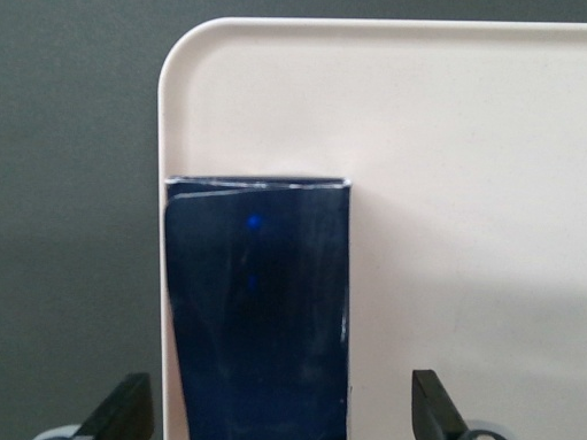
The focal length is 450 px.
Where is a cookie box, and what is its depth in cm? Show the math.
Location: (260, 332)
Opposite edges: (171, 337), (347, 338)
Apparent size = sqrt((347 - 171)**2 + (338 - 337)**2) = 176 px
True size ~ 6.6 cm
Depth = focal length * true size / apparent size = 450 * 6.6 / 176 = 16.9 cm
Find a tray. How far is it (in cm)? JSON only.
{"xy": [491, 199], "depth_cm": 21.3}
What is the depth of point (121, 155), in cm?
22.0
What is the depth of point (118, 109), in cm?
21.8
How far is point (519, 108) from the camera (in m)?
0.208
